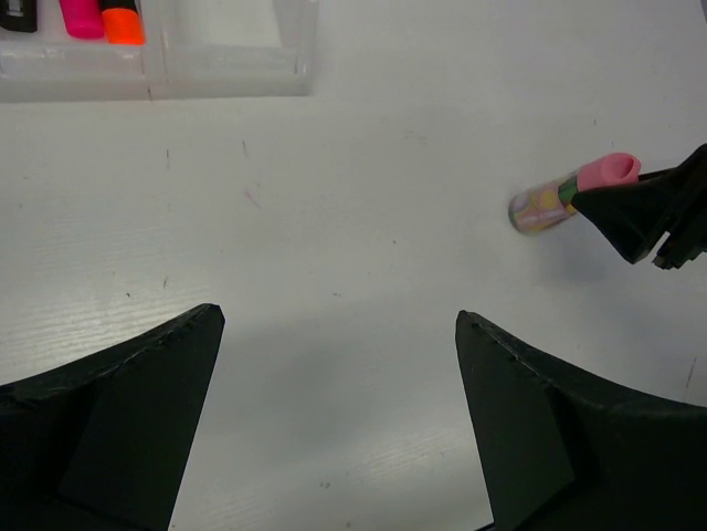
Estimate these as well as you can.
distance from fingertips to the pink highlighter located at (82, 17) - 14in.
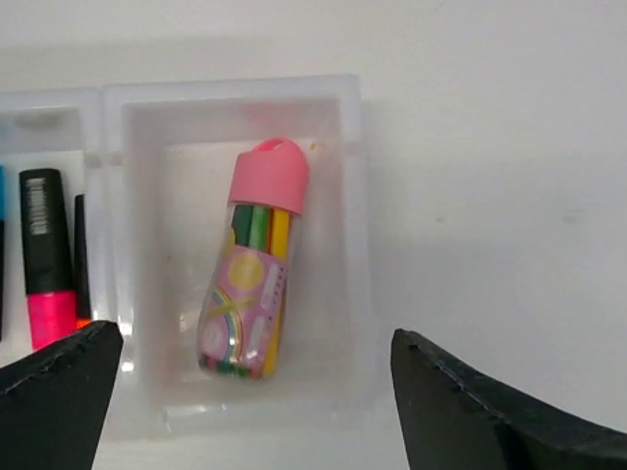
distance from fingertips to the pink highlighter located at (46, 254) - 8in.
